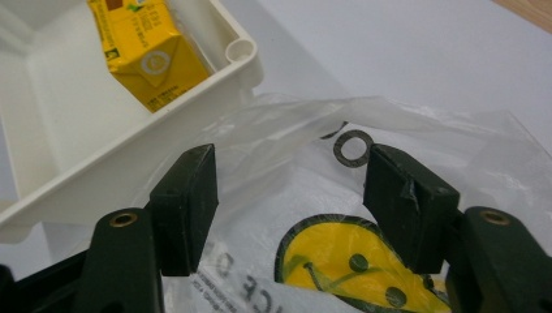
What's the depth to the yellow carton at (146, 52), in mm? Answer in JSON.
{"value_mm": 136}
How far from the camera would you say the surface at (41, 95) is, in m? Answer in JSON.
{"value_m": 0.293}
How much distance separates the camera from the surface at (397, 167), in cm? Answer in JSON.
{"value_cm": 8.5}
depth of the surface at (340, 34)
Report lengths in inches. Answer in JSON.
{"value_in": 9.9}
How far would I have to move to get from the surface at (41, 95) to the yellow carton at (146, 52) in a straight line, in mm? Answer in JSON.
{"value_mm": 241}
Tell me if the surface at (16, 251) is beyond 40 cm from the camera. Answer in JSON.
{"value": false}
